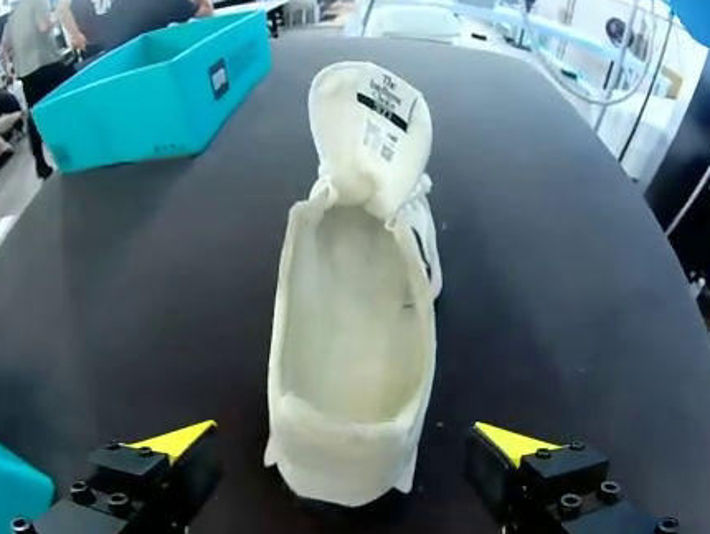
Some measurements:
Query: How far away from the viewer does the spot at pixel (547, 176) sit?
Result: roughly 39.9 cm
Query: Could you estimate how far the spot at pixel (121, 410) is from the camera?
Result: roughly 20.5 cm
Query: Please tell me the depth of the spot at pixel (388, 19) as seen from the camera.
Result: roughly 131.5 cm
Query: Compared with the spot at pixel (458, 143), is the spot at pixel (222, 343) closer to the camera? Answer yes or no.
Result: yes
Query: Give the depth of the spot at pixel (58, 374) relative to the camera.
Result: roughly 21.7 cm
